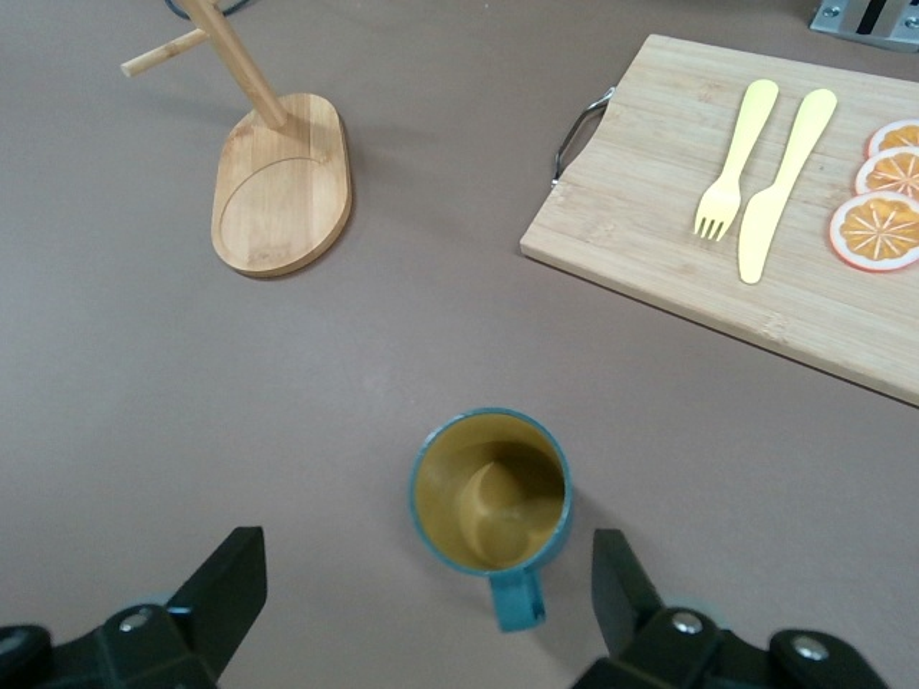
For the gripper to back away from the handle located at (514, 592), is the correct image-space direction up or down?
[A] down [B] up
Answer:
B
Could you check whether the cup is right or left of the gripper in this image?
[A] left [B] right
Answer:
B
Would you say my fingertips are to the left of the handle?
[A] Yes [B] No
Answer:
A
